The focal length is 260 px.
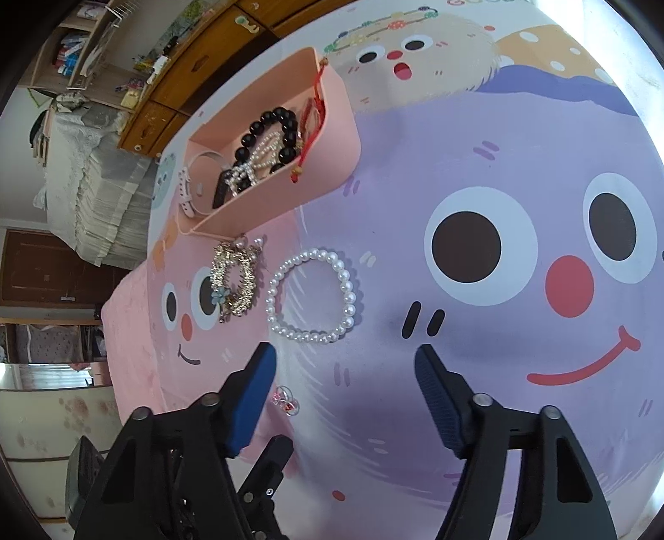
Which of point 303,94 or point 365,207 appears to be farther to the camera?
point 303,94

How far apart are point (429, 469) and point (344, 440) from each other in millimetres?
66

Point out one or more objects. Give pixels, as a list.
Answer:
- tablecloth (479, 1)

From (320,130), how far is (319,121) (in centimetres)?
1.5

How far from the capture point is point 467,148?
0.131 metres

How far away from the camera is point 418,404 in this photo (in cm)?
13.4

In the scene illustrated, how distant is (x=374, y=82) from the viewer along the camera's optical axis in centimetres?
17.1

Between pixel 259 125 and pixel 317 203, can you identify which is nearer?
pixel 317 203

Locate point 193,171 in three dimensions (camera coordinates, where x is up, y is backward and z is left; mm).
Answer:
(100, -219, 139)

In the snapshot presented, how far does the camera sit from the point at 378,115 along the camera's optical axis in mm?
166

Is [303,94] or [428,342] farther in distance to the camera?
[303,94]

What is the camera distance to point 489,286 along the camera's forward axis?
120 mm

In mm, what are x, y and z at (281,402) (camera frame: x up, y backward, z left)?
(-108, -190, 43)

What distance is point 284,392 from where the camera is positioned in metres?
0.188

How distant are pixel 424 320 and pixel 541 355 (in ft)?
0.243

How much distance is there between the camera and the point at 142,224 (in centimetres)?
132.6

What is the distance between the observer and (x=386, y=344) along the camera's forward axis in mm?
149

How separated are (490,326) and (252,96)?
0.272m
